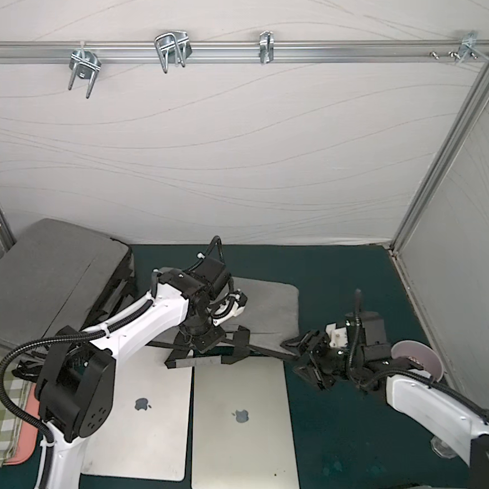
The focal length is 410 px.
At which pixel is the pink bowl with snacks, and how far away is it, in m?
(413, 348), 0.959 m
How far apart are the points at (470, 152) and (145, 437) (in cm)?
100.0
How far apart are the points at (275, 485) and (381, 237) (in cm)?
84.2
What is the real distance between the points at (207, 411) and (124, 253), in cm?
47.9
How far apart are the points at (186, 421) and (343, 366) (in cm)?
35.3
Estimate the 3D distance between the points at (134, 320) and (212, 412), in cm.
41.5
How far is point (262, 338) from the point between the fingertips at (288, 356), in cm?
6.7
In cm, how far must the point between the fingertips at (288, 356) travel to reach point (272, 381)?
9.1
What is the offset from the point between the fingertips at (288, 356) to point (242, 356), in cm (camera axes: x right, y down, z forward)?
-9.7, 0.6, 2.6
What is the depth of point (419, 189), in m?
1.115
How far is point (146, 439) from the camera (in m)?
0.858
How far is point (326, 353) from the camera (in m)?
0.793
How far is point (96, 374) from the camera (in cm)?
50.7
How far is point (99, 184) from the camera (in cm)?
109.3
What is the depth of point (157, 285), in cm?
65.3
